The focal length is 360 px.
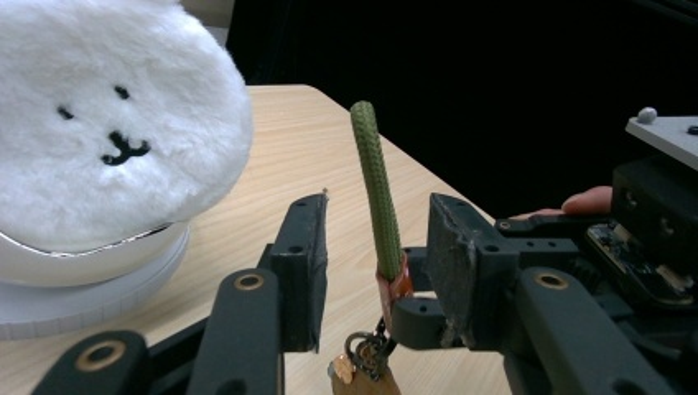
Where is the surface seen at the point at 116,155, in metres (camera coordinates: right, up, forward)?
(-0.121, 0.022, 0.185)

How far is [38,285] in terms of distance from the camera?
18.3 cm

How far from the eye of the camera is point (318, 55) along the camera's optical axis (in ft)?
4.391

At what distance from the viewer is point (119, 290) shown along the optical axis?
222mm

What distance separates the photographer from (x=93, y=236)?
0.183m

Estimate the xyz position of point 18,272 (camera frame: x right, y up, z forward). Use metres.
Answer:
(-0.158, -0.036, 0.170)

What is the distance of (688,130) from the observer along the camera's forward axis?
14.0cm

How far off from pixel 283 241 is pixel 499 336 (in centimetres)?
5.0

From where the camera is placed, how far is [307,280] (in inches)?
2.97

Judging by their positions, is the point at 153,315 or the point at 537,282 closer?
the point at 537,282

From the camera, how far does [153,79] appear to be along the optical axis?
0.181 metres

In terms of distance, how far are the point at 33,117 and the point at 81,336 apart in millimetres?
127

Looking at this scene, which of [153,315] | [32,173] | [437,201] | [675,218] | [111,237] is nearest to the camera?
[437,201]

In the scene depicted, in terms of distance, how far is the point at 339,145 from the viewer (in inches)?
20.57

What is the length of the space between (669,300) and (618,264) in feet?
0.068

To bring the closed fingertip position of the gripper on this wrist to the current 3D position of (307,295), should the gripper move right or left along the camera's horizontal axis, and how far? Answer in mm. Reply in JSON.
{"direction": "left", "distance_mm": 18}

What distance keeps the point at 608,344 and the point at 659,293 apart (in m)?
0.117

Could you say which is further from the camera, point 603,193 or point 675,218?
point 603,193

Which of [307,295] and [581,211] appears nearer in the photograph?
[307,295]

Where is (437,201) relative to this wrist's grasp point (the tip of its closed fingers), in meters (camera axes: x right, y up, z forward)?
(0.014, 0.006, -0.017)

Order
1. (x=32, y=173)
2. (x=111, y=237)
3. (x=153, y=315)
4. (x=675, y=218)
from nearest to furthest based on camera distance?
(x=675, y=218) < (x=32, y=173) < (x=111, y=237) < (x=153, y=315)

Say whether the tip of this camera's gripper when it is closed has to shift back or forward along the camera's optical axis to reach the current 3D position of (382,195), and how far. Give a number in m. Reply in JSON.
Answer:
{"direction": "forward", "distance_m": 0.018}

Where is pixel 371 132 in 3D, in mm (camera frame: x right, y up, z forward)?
(8, 23, 129)

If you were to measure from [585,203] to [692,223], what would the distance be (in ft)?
0.169

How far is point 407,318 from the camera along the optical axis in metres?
0.138

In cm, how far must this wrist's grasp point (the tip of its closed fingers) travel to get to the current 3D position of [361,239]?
26.2

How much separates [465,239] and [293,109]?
0.517 metres
